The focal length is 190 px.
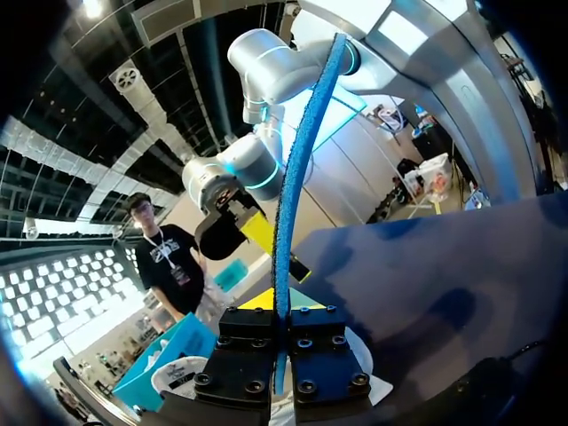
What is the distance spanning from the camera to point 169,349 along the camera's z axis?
1.044 ft

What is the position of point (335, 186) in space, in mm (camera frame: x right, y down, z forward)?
(659, -386, 2282)

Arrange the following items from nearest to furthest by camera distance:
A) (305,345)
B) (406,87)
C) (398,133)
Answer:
(305,345) < (406,87) < (398,133)

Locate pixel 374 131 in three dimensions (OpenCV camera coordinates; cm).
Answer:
(136.1, -127.6, 235.2)

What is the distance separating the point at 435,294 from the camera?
166 millimetres

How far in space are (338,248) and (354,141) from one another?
2.252 m

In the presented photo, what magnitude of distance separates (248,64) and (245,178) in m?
0.257

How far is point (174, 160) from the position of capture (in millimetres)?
4982

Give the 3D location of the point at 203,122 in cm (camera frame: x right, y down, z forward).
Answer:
(-230.0, -278.0, 462.0)

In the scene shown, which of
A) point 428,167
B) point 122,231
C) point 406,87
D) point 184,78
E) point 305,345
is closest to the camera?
point 305,345

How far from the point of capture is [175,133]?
396.4 cm

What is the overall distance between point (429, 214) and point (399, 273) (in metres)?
1.699

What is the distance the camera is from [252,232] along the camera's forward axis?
0.178 m

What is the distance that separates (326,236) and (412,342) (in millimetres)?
608

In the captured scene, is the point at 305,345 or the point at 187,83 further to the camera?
the point at 187,83

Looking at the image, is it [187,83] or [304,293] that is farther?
[187,83]

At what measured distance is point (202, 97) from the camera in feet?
12.568

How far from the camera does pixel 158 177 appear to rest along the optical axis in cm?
481.2

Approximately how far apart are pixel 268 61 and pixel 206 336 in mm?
794

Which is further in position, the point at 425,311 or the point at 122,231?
the point at 122,231

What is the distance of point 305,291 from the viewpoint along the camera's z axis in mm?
468

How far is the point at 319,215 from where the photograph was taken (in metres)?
2.214

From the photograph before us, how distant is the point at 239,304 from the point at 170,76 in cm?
458.1
